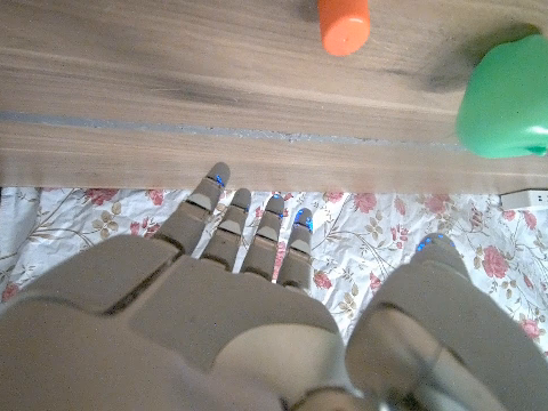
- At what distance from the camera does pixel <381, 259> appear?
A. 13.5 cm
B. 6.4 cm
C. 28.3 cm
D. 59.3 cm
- D
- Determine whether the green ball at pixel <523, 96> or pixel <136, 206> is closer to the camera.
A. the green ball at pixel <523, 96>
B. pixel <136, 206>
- A
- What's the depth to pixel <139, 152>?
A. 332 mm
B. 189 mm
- A
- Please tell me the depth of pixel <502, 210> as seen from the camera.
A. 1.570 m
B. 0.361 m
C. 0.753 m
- C
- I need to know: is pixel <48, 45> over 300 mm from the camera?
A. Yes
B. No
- B
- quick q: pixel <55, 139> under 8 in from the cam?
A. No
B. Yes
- A
